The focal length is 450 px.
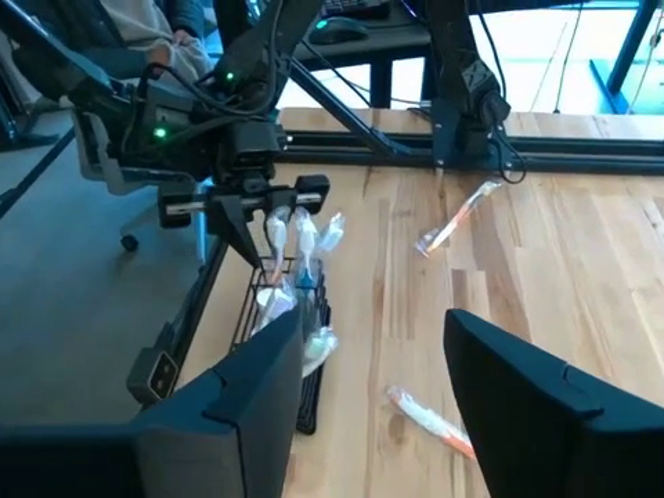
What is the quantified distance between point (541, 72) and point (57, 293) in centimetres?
275.4

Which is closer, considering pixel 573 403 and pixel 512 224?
pixel 573 403

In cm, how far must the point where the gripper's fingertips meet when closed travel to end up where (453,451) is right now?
39.3

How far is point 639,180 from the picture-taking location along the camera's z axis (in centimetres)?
69.3

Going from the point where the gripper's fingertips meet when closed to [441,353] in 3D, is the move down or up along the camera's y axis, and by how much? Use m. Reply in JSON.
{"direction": "down", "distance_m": 0.102}

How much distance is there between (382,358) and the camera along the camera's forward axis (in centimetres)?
51.4

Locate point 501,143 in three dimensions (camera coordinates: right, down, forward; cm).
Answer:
(27.4, -17.1, 71.5)

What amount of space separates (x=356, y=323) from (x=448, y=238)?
192 mm

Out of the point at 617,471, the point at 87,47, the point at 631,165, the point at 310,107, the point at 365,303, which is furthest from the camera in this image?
the point at 87,47

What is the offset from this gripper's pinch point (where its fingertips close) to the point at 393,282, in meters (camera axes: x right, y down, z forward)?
(0.069, 0.026, 0.479)

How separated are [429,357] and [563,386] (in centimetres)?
46.3

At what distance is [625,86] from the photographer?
2462 millimetres

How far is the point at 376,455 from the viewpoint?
44.1cm

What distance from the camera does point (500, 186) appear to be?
2.312 ft

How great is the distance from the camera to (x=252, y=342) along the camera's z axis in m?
0.09

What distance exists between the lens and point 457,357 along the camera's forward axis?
9.6 cm

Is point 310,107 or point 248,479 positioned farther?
point 310,107

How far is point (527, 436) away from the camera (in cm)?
6.9

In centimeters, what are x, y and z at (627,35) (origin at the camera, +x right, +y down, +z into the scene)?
(158.5, -114.7, 234.5)

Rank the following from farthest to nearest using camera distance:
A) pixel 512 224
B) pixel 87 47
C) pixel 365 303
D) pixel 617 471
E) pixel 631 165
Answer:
1. pixel 87 47
2. pixel 631 165
3. pixel 512 224
4. pixel 365 303
5. pixel 617 471

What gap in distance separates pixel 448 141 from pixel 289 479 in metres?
0.57

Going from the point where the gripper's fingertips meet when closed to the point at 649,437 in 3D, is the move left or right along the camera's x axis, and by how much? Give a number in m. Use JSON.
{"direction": "right", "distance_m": 0.021}

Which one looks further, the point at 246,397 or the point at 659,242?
the point at 659,242

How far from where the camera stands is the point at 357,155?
2.497 ft

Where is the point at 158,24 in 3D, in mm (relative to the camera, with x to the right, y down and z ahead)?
(-528, -685, 1356)

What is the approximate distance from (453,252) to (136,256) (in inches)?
59.15

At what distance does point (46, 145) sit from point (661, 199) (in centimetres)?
268.0
